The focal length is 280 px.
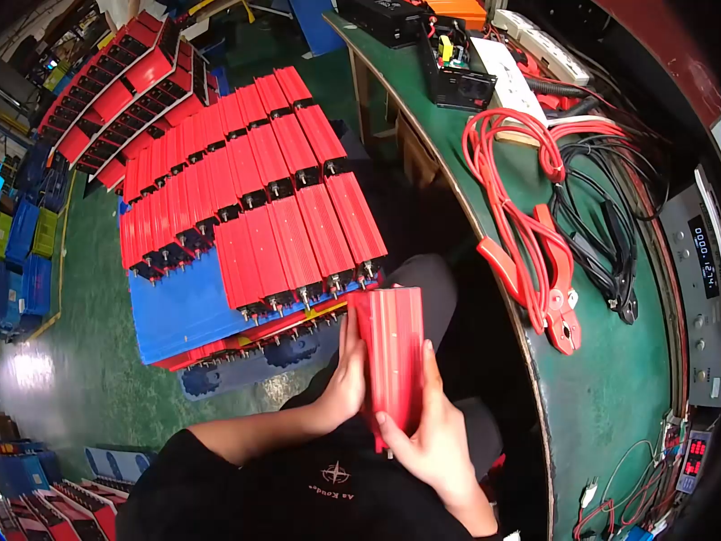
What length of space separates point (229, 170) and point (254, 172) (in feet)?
0.252

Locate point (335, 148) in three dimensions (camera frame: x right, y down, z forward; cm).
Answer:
(-5.3, -27.7, 58.7)

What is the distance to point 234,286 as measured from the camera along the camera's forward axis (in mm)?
533

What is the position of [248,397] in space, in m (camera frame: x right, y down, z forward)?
(-0.467, 0.543, 1.022)

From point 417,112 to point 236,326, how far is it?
645mm

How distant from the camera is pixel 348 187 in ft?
1.871

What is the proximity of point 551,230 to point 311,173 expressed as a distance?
514 mm

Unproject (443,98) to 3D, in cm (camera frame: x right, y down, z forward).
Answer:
(14.7, -29.3, 39.4)

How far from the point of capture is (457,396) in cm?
99.9

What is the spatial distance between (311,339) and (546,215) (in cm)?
94.9

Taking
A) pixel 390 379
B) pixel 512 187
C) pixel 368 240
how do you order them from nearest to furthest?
1. pixel 390 379
2. pixel 512 187
3. pixel 368 240

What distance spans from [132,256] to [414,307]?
0.740 metres

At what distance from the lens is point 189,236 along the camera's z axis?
1.993 feet

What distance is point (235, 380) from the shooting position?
984 millimetres

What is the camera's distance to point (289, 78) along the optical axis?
0.654m

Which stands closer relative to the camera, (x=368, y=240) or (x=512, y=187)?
(x=512, y=187)

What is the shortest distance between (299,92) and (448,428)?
81.2 cm

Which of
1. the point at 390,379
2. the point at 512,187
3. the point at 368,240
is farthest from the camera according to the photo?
the point at 368,240

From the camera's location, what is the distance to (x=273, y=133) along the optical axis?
2.022ft

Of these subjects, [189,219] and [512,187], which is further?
[189,219]

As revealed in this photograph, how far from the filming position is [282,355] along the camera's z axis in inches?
38.97

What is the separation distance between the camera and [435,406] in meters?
0.263
